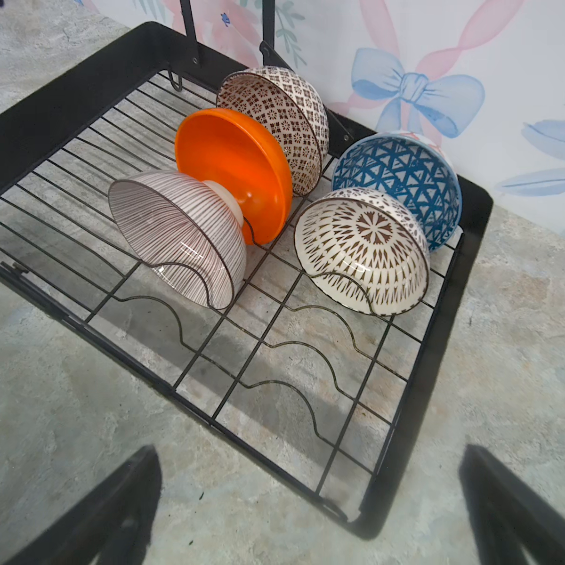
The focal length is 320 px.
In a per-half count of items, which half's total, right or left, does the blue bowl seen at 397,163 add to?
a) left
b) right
b
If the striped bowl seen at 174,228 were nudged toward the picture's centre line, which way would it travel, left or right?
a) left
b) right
b
